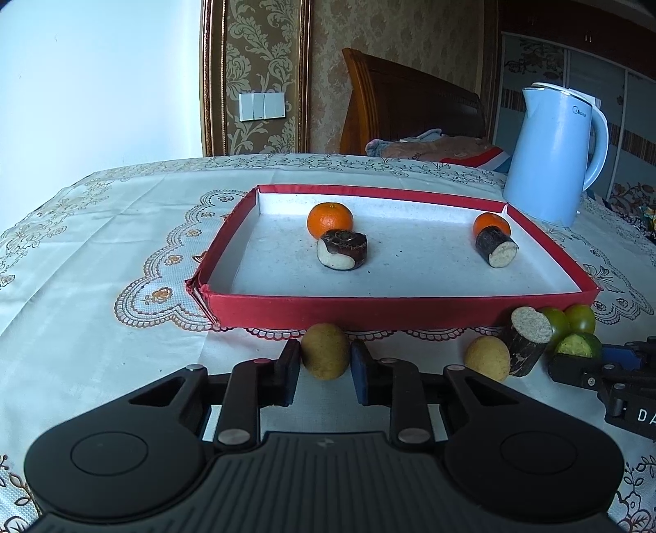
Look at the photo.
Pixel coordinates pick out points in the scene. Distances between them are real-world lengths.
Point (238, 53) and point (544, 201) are 878 mm apart.
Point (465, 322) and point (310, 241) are 162 mm apart.
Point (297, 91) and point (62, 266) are 956 mm apart.
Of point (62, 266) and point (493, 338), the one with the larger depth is point (62, 266).
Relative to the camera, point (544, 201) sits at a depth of 397 mm.
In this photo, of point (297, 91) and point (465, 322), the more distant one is point (297, 91).
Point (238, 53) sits 718 mm from the camera.
